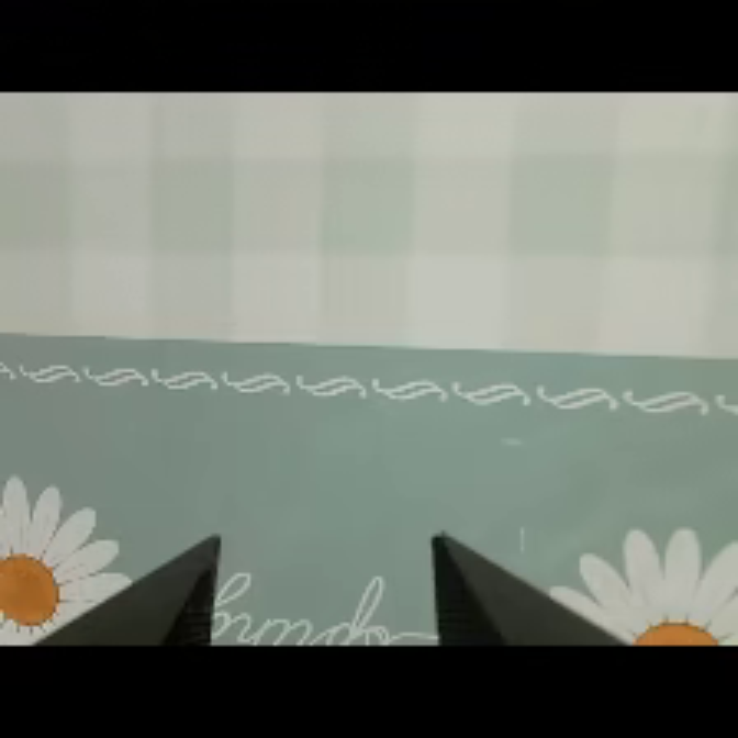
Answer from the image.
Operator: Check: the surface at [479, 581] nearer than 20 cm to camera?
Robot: Yes.
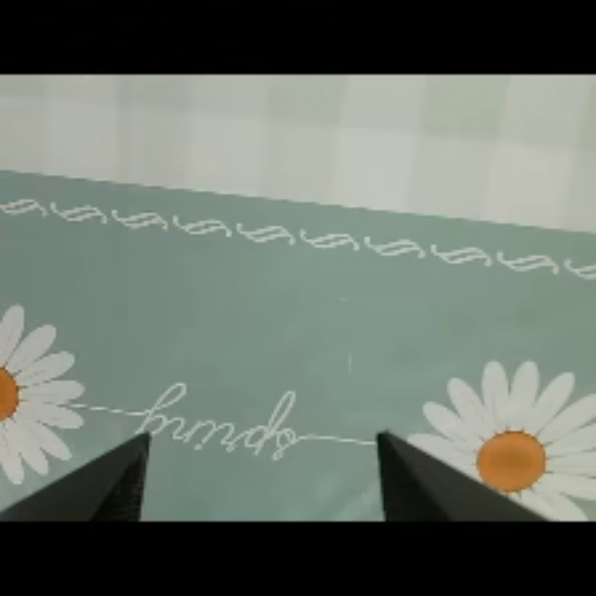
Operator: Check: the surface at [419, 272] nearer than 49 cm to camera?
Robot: Yes.
